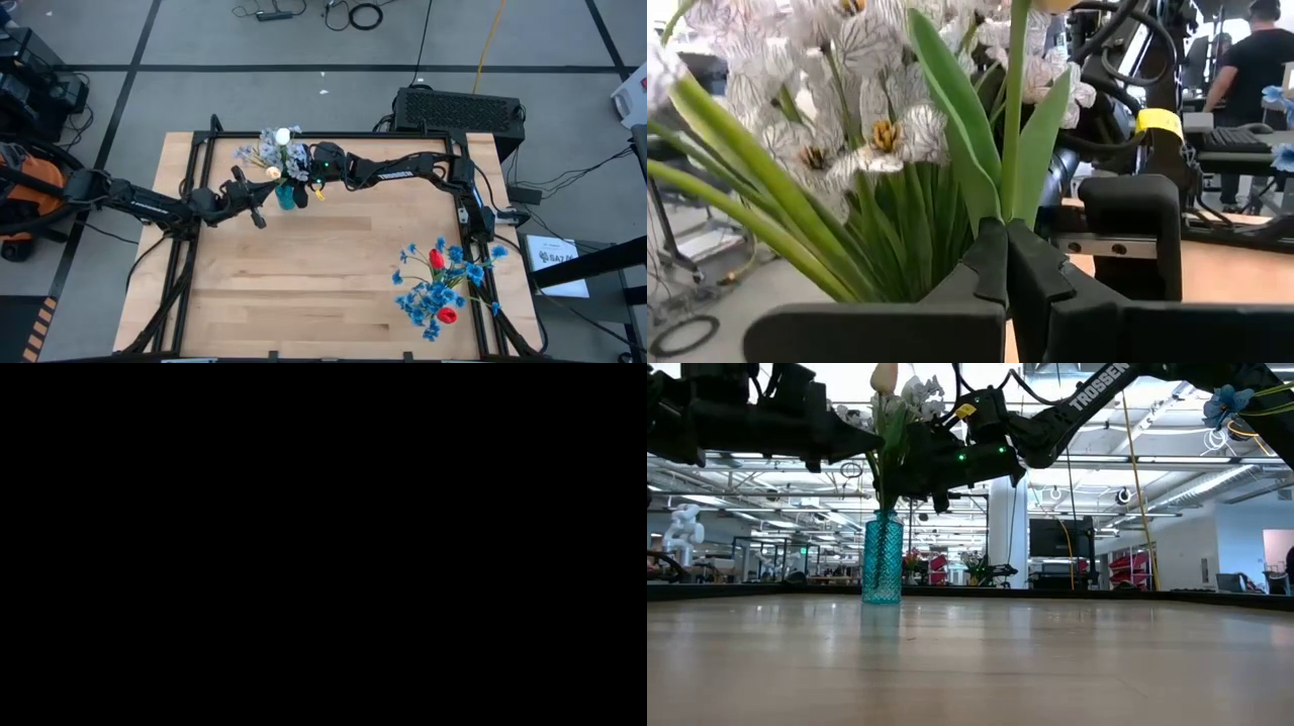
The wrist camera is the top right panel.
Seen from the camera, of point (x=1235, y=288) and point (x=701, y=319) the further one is point (x=701, y=319).
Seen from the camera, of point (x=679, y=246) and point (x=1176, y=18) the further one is point (x=679, y=246).
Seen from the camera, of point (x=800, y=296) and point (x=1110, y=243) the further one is point (x=800, y=296).
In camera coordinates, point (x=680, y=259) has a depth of 6.7 ft.
